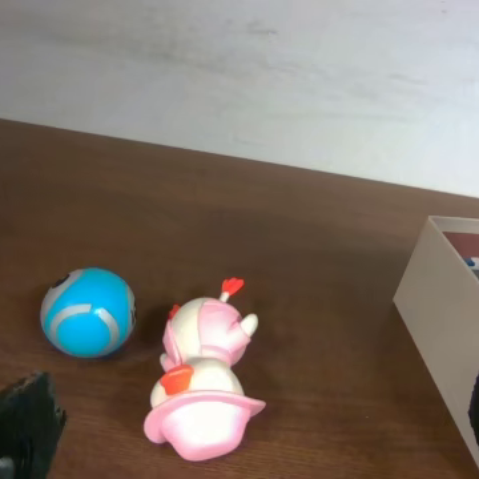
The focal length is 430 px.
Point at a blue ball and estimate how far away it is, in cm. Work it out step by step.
Location: (88, 310)
Edges: (87, 268), (87, 357)
Apparent size = 357 - 268 = 89 px
Actual size ~ 5.6 cm
Distance from the camera = focal length * actual size / apparent size = 430 * 5.6 / 89 = 27.1 cm
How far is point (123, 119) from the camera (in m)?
0.603
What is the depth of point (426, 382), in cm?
32.6
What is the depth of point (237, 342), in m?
0.276
